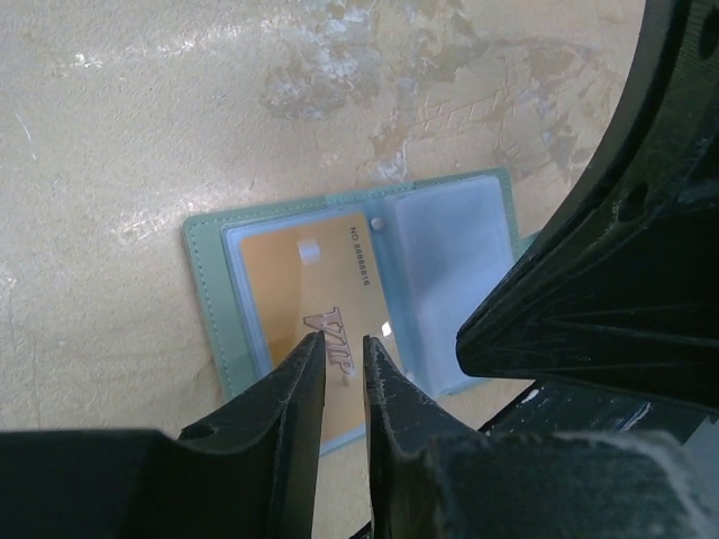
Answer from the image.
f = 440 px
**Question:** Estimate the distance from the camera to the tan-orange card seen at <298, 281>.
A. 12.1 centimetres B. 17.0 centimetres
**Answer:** B

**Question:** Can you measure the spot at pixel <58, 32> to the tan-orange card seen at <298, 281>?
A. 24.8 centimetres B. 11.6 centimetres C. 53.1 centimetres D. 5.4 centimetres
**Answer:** B

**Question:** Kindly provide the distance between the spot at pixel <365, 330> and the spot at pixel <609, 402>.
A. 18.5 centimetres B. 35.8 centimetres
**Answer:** A

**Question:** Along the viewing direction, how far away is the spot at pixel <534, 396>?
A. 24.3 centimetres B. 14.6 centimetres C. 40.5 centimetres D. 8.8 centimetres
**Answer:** A

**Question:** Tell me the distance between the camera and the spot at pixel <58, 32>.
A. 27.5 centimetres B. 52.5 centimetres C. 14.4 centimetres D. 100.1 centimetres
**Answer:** C

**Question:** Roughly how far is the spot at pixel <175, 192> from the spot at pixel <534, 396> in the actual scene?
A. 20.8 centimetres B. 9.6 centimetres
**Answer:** A

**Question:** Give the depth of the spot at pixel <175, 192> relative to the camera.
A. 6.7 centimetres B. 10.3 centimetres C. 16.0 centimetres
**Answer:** C

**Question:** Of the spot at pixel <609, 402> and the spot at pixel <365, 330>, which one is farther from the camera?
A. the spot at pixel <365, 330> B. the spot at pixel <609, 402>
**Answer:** B

